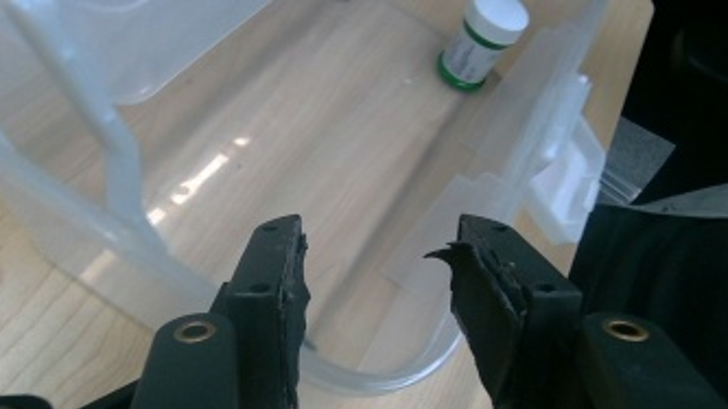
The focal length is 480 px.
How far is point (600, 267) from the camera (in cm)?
32.6
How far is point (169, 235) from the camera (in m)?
0.240
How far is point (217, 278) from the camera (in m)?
0.237
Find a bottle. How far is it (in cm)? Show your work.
Pixel: (495, 22)
Edge pixels: (460, 29), (502, 53)
Apparent size = sqrt((502 - 460)^2 + (53 - 29)^2) = 48 px
True size: about 3.2 cm
Depth = focal length * true size / apparent size = 480 * 3.2 / 48 = 32.0 cm
